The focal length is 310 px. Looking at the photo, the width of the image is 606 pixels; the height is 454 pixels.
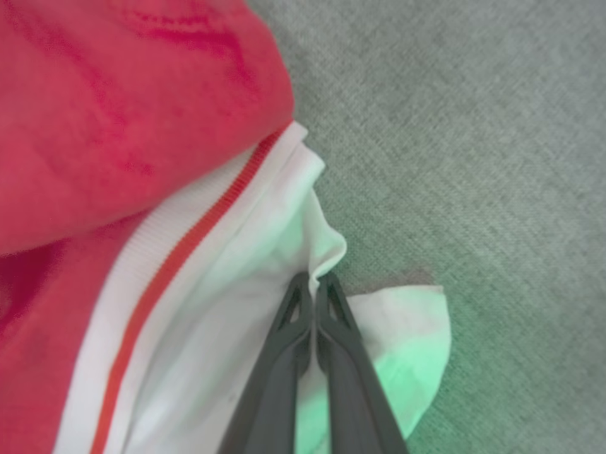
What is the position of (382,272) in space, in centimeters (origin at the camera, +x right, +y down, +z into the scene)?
(2.5, 1.4, 9.8)

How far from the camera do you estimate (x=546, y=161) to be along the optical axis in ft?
0.342

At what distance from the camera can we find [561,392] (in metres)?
0.109

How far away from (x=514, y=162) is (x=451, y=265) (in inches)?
1.59

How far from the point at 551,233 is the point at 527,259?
1.3 centimetres

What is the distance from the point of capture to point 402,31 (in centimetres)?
9.6

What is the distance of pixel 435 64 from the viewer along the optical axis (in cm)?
9.8

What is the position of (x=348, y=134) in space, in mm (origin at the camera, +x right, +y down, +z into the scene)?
(14, -28, 94)

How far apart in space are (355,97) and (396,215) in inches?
1.50

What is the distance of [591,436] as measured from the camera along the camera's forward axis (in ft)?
0.371

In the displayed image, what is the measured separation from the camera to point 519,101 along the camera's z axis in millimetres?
102

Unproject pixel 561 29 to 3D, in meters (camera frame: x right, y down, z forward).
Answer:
(0.090, -0.069, 0.105)

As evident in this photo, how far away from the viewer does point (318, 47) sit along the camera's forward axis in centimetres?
9.3

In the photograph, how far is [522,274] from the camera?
104 millimetres

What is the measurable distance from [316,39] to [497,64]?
0.060 metres

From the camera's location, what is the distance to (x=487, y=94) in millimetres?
100

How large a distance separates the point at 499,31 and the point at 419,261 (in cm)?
8.1

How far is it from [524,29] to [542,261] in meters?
0.079
